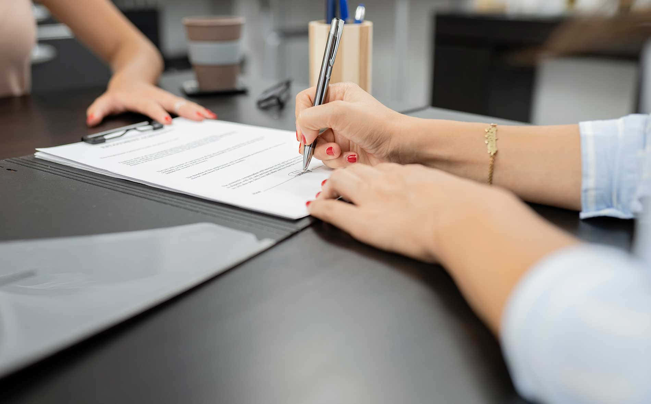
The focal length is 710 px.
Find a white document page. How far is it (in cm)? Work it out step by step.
Location: (206, 164)
Edge pixels: (37, 149), (326, 178)
Apparent size = √((326 − 37)² + (178 − 149)²) = 290 px
Actual size ≈ 27.1 cm
Distance = focal length × actual size ÷ apparent size = 710 × 27.1 ÷ 290 = 66.3 cm
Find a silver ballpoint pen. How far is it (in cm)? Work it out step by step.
Location: (325, 78)
Edge pixels: (304, 172), (338, 18)
Apparent size = √((338 − 304)² + (172 − 18)²) = 158 px
Actual size ≈ 14.3 cm
Distance = focal length × actual size ÷ apparent size = 710 × 14.3 ÷ 158 = 64.3 cm
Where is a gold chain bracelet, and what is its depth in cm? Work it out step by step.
Location: (491, 147)
Edge pixels: (490, 184), (491, 123)
Apparent size = √((491 − 490)² + (184 − 123)²) = 61 px
Actual size ≈ 5.3 cm
Distance = focal length × actual size ÷ apparent size = 710 × 5.3 ÷ 61 = 61.7 cm
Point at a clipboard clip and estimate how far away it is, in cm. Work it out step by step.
Location: (121, 131)
Edge pixels: (81, 141), (162, 123)
Apparent size = √((162 − 81)² + (141 − 123)²) = 83 px
Actual size ≈ 8.8 cm
Distance = focal length × actual size ÷ apparent size = 710 × 8.8 ÷ 83 = 75.3 cm
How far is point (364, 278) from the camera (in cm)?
48.6
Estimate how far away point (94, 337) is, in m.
0.439
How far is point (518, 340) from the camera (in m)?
0.402
